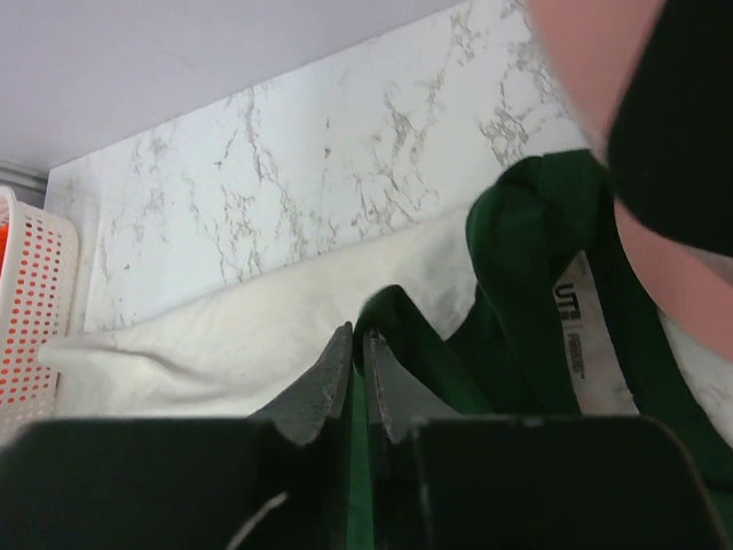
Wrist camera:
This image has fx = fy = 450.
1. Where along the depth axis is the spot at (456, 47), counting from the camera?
Looks like 30.9 cm.
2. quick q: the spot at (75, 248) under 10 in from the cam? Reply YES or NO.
NO.
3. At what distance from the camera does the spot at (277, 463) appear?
Depth: 3.7 cm.
